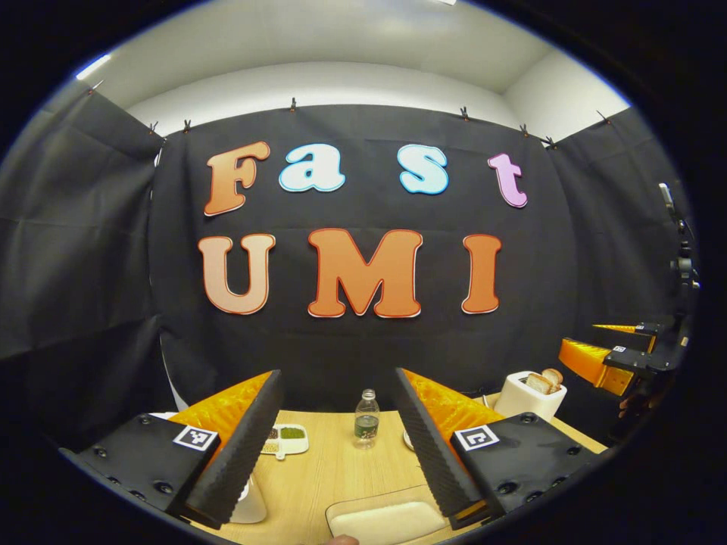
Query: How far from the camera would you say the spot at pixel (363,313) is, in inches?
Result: 29.9 inches
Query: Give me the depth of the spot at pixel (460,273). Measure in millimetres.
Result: 764 millimetres
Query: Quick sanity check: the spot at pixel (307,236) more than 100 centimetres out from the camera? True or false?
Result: False
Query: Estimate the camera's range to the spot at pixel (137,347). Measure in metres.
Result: 0.596 metres
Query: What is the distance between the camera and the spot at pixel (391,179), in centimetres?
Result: 77.8 centimetres
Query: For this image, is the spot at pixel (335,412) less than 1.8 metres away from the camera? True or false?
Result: True
